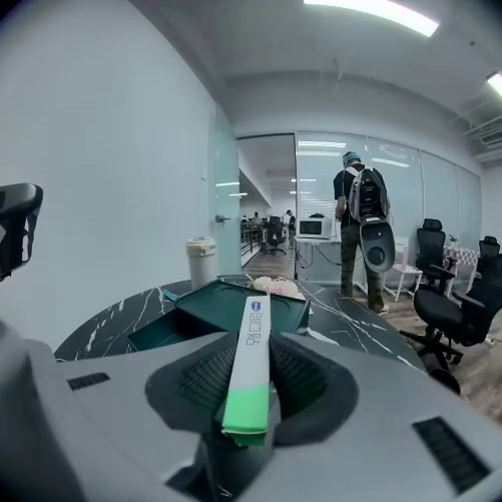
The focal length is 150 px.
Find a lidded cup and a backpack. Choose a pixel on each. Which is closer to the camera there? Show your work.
Lidded cup: at (199, 262), depth ≈ 41.5 cm
Backpack: at (370, 196), depth ≈ 105.1 cm
Depths: 41.5 < 105.1
Answer: lidded cup
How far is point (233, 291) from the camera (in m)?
0.355
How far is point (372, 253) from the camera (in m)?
1.139
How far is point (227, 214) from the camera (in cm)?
192.7
